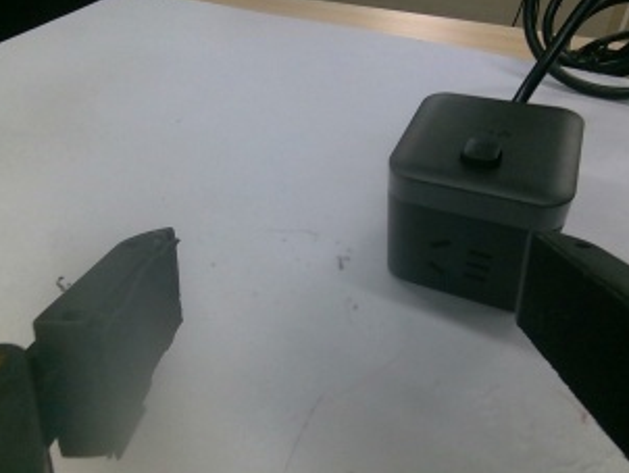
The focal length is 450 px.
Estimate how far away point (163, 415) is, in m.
0.160
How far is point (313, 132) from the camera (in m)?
0.283
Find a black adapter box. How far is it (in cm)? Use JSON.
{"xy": [488, 153], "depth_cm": 15.1}
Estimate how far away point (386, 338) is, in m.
0.172
